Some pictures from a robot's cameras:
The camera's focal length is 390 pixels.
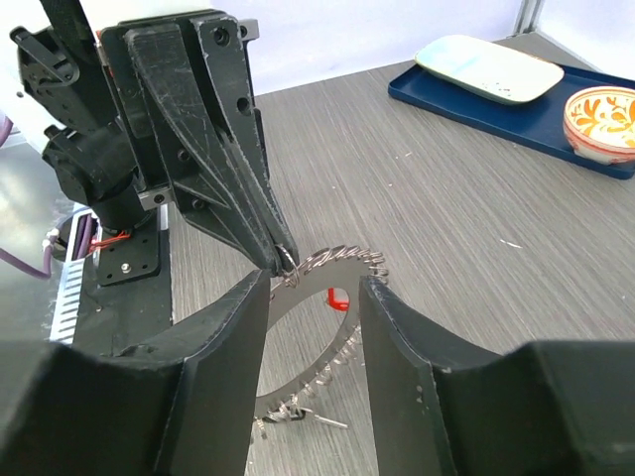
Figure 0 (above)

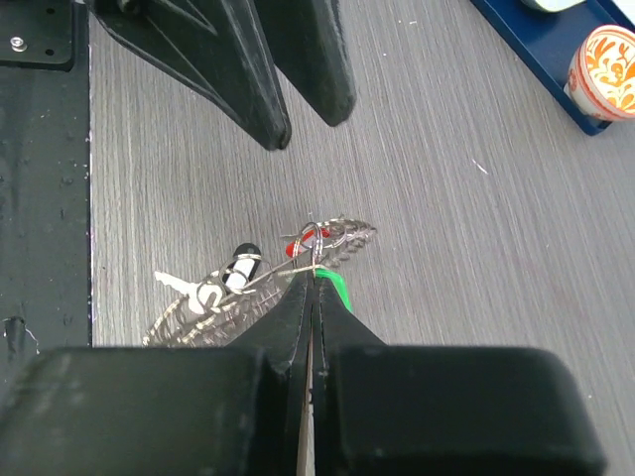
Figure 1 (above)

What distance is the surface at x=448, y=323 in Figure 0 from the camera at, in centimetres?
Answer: 37.2
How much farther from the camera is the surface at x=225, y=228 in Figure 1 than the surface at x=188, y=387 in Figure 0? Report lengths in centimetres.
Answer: 25.8
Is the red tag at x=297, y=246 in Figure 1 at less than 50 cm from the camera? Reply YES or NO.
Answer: YES.
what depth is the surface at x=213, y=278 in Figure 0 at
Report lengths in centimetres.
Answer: 43.0
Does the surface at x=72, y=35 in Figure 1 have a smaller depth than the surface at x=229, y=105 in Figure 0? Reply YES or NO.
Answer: NO.
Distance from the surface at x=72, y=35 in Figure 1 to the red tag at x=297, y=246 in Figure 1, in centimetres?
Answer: 25.5
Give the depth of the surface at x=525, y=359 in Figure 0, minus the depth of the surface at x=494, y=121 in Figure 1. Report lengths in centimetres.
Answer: -40.2
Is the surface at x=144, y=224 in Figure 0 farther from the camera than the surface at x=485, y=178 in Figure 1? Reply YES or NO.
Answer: YES.
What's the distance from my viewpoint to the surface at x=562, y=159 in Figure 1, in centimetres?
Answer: 45.5
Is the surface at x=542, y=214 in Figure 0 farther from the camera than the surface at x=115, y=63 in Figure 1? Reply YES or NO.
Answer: YES.
